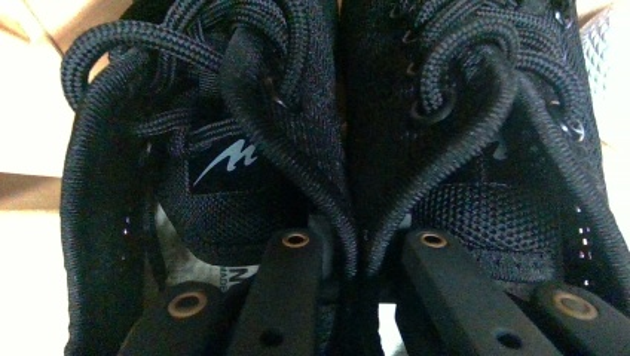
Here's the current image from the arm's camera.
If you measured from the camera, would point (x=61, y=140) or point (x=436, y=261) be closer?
Point (x=436, y=261)

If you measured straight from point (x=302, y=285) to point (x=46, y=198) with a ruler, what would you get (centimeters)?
12.6 cm

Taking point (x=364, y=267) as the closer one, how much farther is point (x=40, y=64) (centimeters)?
12.1 cm

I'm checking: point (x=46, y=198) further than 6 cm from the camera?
Yes

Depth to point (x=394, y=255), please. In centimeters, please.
8.2 cm

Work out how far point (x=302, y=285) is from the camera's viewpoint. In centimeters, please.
6.1 cm

